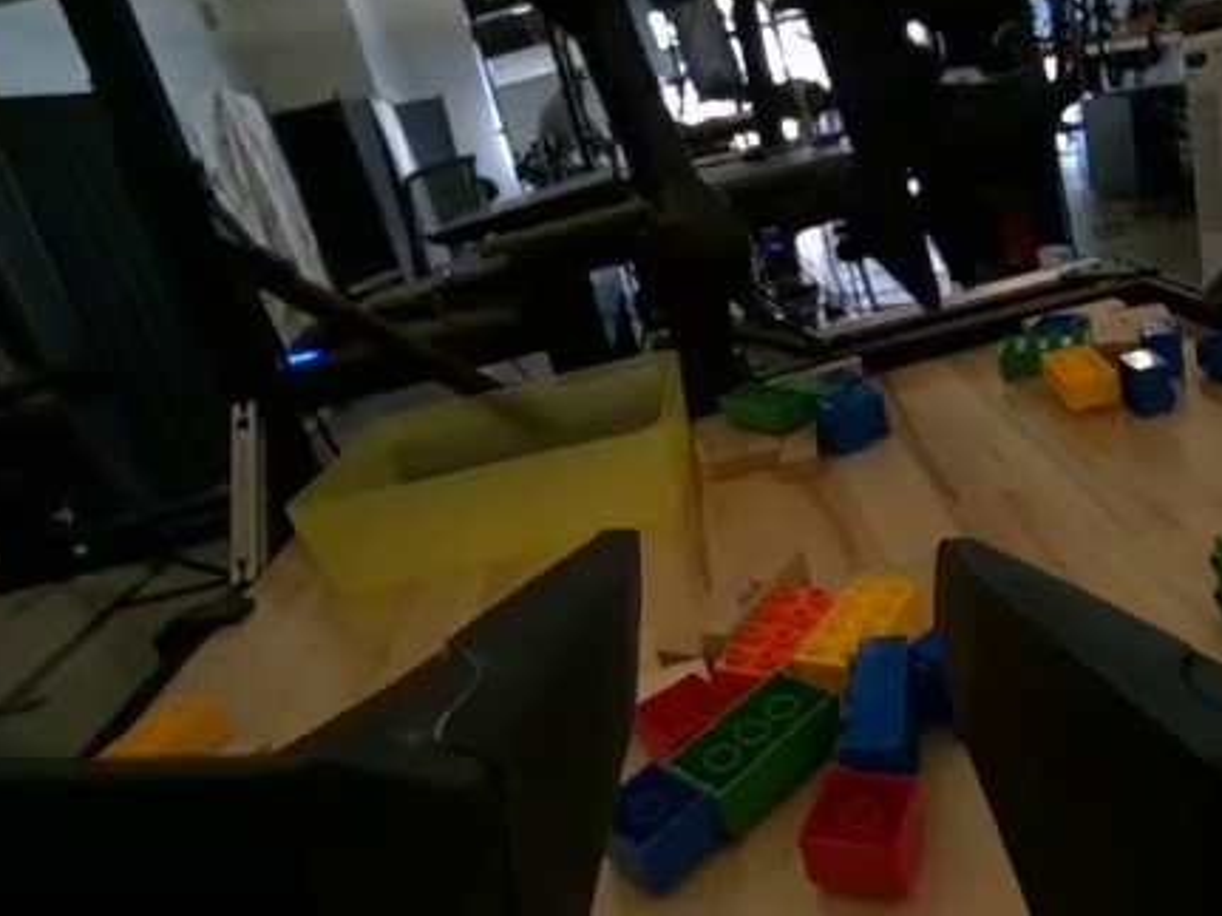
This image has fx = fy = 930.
Toward the green brick at pixel (764, 747), does the yellow block at pixel (877, 608) need to move up or down in the image?
Answer: down
Based on the photo, is the green brick at pixel (764, 747) narrow enough to grip with fingers that open to 17 millimetres? Yes or no?
Answer: no
